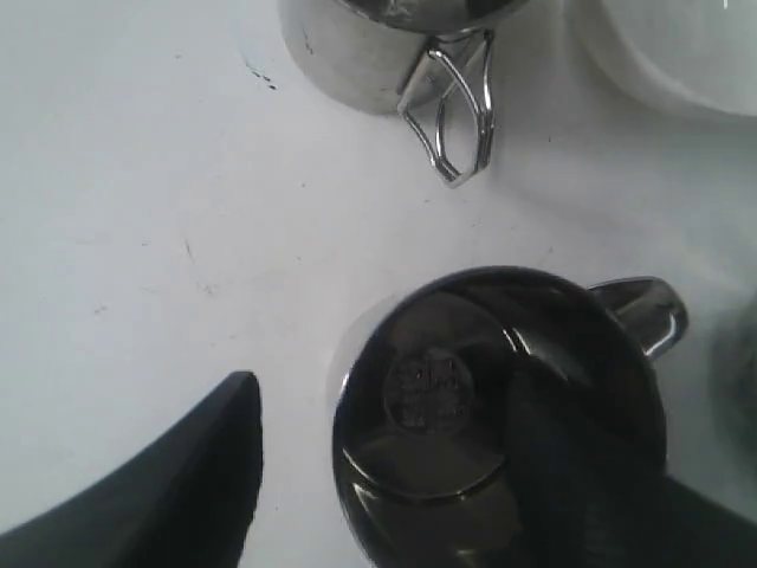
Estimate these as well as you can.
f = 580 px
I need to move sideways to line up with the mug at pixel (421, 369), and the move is 14 mm to the right.
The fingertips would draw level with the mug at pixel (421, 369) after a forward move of 71 mm.
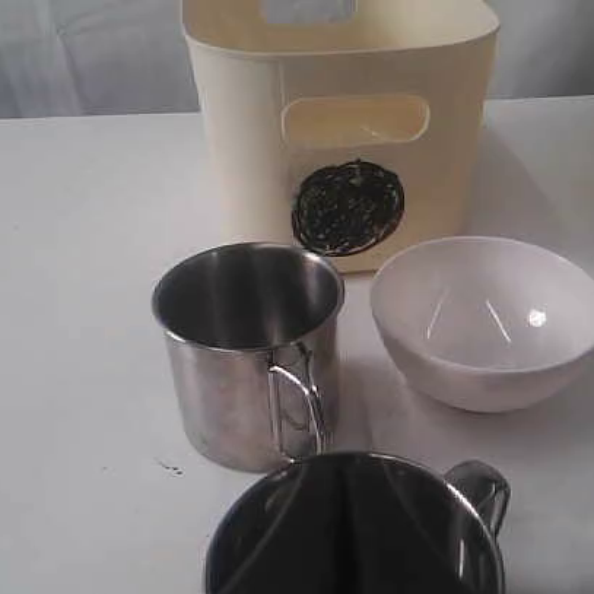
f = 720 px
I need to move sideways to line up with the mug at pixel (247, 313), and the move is 45 mm to the left.
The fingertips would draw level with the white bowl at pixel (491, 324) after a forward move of 276 mm.
